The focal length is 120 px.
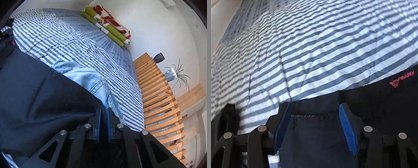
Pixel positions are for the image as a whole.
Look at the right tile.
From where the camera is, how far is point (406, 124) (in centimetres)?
12.6

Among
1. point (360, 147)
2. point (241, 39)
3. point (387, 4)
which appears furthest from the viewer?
point (241, 39)

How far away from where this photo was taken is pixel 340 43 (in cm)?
23.4

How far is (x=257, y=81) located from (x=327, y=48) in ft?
0.58

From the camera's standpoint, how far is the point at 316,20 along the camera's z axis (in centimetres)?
29.3

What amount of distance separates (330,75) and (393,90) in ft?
0.36

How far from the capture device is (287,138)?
0.18 m

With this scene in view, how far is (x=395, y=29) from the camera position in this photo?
0.669 feet

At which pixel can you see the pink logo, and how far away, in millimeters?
(395, 82), 152 millimeters

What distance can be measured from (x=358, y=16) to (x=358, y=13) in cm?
1.4

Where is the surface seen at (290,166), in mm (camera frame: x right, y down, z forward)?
(-37, 131, 157)

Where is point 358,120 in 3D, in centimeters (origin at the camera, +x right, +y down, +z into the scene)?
(3.3, 2.9, 8.7)

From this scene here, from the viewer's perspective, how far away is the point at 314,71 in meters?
0.23

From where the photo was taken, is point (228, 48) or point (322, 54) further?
point (228, 48)

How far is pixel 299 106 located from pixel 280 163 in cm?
10.7

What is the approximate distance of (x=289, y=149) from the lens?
0.556 feet

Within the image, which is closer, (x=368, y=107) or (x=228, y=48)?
(x=368, y=107)

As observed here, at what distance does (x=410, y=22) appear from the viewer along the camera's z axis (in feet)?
0.64
